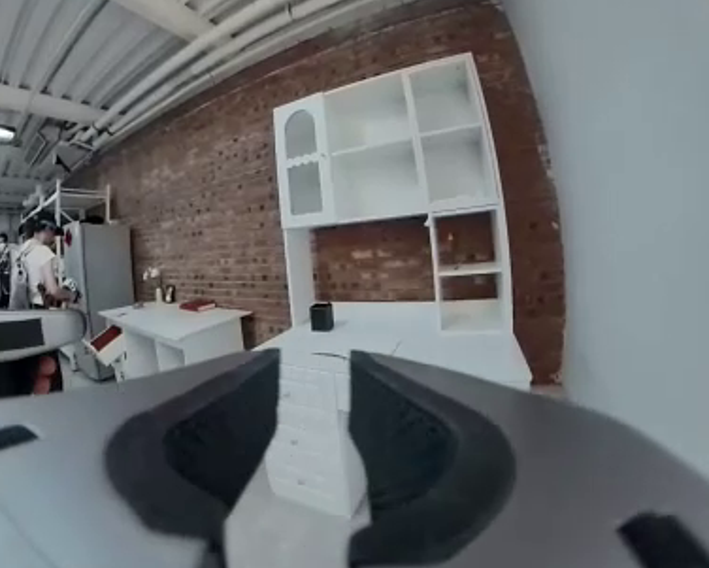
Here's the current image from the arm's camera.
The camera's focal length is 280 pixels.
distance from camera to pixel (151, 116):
2.1 meters
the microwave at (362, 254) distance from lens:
No microwave in this image
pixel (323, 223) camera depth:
1.3 meters
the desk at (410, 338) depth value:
1.2 meters
